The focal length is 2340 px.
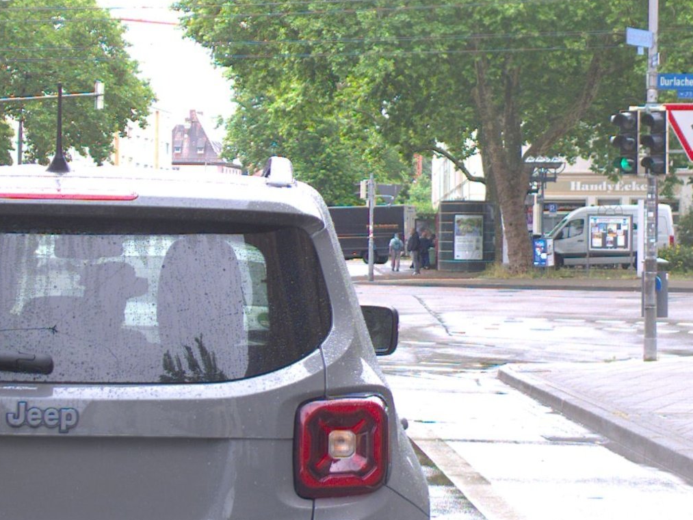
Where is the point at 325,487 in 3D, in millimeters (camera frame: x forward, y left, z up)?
(5092, 45, -491)

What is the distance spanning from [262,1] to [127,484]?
225 feet

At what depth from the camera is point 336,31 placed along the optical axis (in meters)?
71.2

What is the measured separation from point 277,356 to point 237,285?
0.20m

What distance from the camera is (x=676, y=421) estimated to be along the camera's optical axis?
1868 cm

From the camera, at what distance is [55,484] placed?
16.3 ft

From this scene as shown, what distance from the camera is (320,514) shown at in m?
5.01

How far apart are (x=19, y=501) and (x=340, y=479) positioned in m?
0.69

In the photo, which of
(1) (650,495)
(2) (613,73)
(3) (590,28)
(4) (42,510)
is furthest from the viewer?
(2) (613,73)

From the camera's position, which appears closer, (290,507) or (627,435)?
(290,507)

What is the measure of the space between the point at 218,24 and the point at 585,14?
12361 millimetres

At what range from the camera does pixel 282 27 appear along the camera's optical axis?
7334cm

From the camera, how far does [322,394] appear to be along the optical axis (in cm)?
506

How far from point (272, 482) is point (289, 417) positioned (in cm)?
16

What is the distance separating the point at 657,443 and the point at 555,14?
54.5 meters

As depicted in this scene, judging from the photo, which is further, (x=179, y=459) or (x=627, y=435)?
(x=627, y=435)

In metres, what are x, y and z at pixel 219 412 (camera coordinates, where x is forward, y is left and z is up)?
(4.94, 0.27, -0.32)

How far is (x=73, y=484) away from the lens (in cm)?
497

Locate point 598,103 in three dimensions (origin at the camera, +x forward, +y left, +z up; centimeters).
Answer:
(7669, -824, 507)

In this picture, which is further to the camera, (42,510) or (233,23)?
(233,23)

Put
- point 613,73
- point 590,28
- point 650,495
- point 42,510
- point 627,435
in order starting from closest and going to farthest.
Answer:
point 42,510 < point 650,495 < point 627,435 < point 590,28 < point 613,73

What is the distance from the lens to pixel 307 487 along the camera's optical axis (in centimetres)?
508

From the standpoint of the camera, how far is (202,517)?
4.94 m
